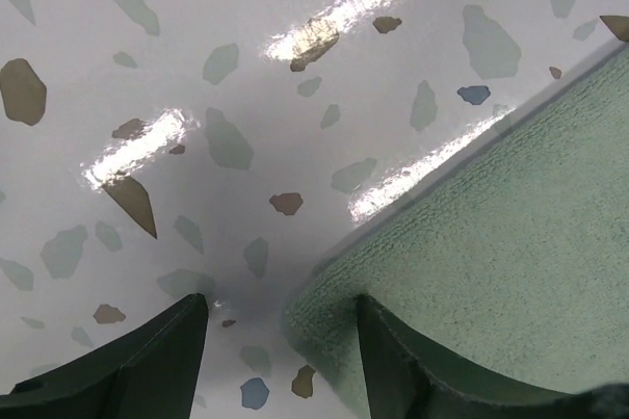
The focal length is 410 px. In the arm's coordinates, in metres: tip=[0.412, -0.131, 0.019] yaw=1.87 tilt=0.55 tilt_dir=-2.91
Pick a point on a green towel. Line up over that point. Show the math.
Green towel: at (505, 265)
Spot straight below the gripper: (280, 295)
Error right in the image ≈ 0.088 m
Error up in the image ≈ 0.010 m
Image right, in the arm's axes = (cos(yaw), sin(yaw)) = (cos(1.87), sin(1.87)) = (-0.295, 0.956)
Image up, in the arm's axes = (-sin(yaw), cos(yaw)) = (-0.956, -0.295)
Move = error right × image right + error up × image up = 0.088 × (-0.295, 0.956) + 0.010 × (-0.956, -0.295) = (-0.036, 0.081) m
Target = tip + move = (0.412, -0.131) + (-0.036, 0.081) = (0.376, -0.050) m
Length of the move = √((-0.036)² + 0.081²) = 0.089 m
Lined up before moving (within 0.02 m)? 0.089 ≥ 0.02, so no
